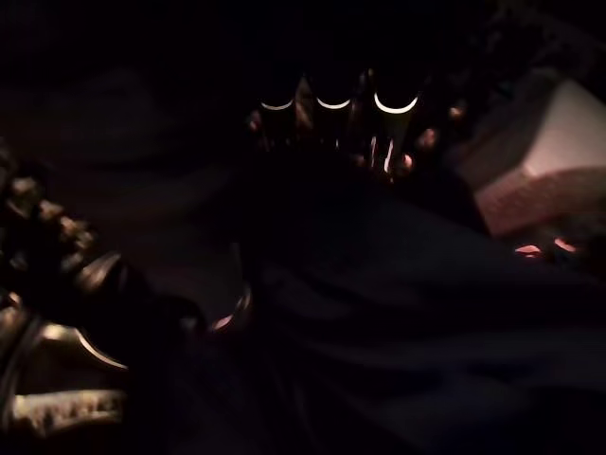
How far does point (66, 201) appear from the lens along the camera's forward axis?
67 mm

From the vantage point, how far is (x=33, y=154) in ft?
0.201

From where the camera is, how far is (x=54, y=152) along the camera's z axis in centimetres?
6.2

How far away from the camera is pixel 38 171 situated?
0.063 meters

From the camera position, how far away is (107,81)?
0.204 ft

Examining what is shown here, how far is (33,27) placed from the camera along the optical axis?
0.063 meters

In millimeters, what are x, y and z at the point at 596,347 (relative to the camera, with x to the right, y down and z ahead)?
(51, 17, 49)

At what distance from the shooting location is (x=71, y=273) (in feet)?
0.222

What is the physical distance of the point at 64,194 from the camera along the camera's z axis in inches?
2.61

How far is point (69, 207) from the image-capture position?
2.65 inches
